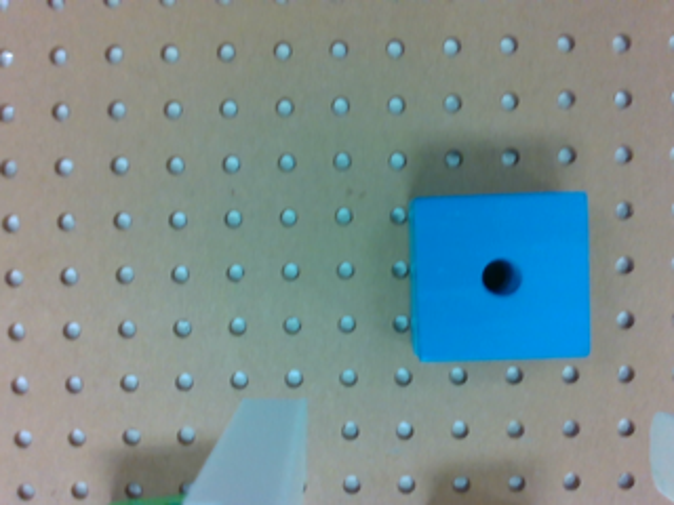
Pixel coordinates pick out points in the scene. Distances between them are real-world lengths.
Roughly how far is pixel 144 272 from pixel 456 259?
14.1cm

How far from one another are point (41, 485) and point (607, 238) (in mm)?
284

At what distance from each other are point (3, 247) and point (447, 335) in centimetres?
20.3

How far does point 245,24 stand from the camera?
29.2 cm

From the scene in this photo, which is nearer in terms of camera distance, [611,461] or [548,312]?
[548,312]

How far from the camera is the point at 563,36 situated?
0.955 ft

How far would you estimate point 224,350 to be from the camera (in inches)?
11.72

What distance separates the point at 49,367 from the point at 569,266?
23.4cm

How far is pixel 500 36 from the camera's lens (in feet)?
0.955

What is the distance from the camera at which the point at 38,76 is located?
0.293 meters

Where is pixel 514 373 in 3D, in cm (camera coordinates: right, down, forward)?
(8.1, 5.6, 29.8)

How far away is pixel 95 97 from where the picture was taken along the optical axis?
0.963 ft

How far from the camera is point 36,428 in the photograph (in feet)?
0.985

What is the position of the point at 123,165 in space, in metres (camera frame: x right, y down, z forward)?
(-0.098, -0.039, 0.295)

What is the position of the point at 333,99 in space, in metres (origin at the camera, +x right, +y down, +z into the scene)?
(-0.002, -0.069, 0.293)

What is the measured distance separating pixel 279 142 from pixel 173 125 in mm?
48

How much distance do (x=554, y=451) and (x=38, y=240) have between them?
10.03 inches

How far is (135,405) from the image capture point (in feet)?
0.981

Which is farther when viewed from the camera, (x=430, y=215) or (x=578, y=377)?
(x=578, y=377)

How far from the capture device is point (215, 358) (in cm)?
29.8

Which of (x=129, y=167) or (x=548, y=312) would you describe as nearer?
(x=548, y=312)
